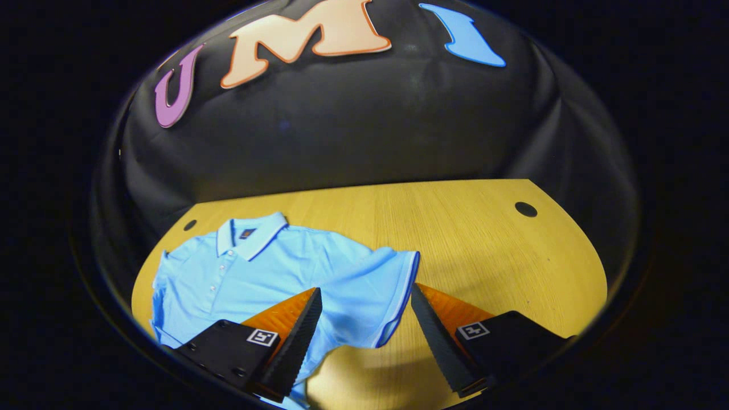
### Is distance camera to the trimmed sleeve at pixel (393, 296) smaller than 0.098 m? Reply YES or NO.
NO.

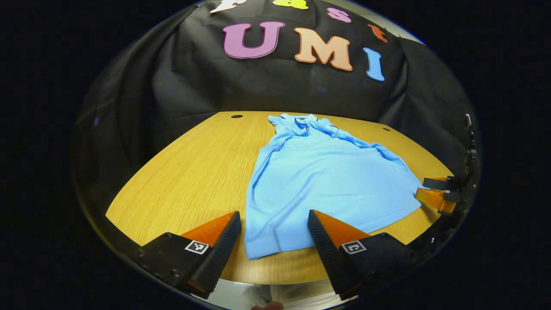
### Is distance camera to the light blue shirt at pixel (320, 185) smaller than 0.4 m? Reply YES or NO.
YES.

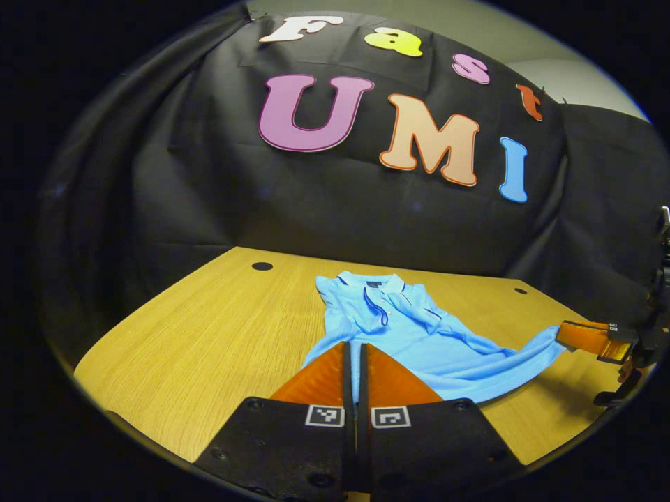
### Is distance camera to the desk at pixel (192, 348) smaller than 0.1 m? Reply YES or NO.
NO.

